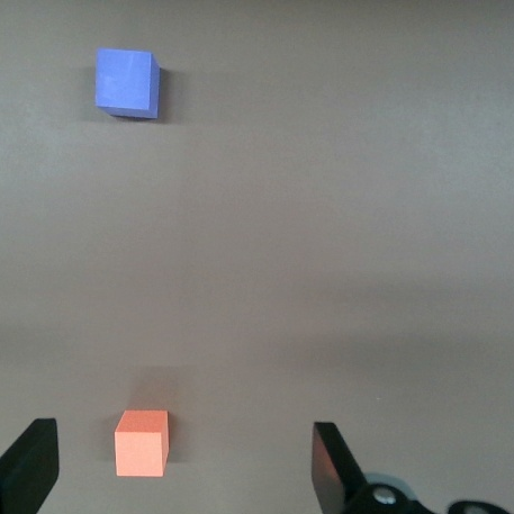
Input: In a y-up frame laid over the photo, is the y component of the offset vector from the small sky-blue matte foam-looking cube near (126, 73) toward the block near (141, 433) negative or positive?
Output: negative
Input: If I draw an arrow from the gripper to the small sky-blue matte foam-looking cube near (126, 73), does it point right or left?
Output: left
